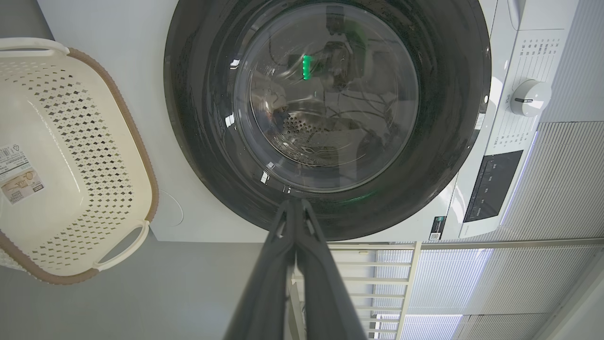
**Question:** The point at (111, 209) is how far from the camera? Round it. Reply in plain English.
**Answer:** Close to 0.39 metres.

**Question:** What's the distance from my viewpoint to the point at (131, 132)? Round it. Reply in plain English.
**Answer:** The depth is 0.37 metres.

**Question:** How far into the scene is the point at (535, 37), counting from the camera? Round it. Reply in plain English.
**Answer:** I'd estimate 0.28 metres.

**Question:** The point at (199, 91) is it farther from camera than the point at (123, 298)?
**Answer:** nope

